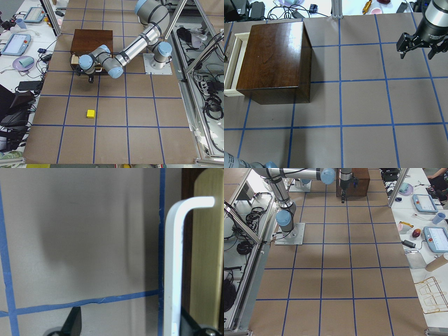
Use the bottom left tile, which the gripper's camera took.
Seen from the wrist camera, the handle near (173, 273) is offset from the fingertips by 36 millimeters right.
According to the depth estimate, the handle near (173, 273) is 130 millimeters from the camera.
